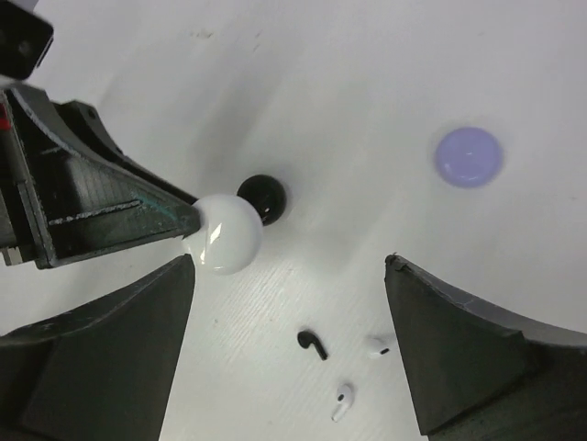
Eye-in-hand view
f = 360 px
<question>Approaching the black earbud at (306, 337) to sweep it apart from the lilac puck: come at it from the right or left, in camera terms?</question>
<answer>right</answer>
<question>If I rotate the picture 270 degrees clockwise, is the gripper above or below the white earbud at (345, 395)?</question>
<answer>below</answer>
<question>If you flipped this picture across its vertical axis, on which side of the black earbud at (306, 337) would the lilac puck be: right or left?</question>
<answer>left</answer>
